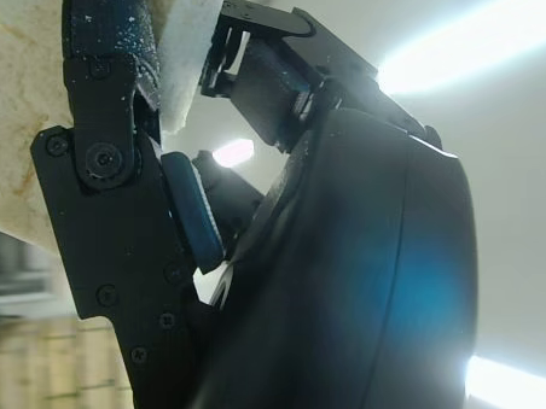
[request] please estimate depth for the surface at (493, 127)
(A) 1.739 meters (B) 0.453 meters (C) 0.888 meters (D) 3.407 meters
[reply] (A) 1.739 meters
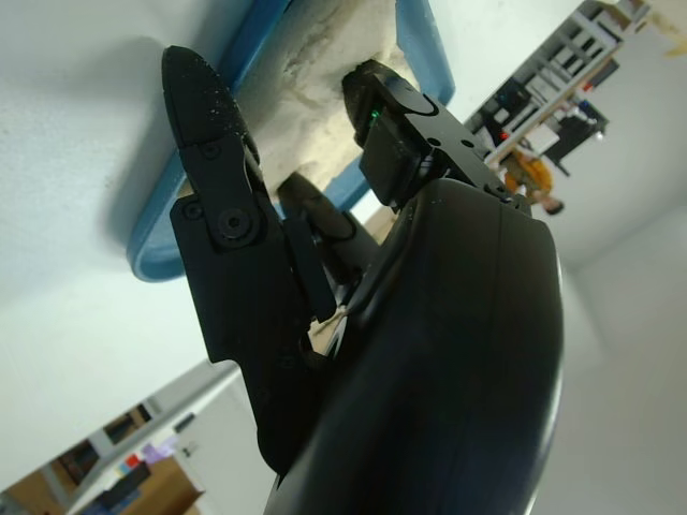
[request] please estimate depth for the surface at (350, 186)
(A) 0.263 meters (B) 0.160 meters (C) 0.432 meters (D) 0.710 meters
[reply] (A) 0.263 meters
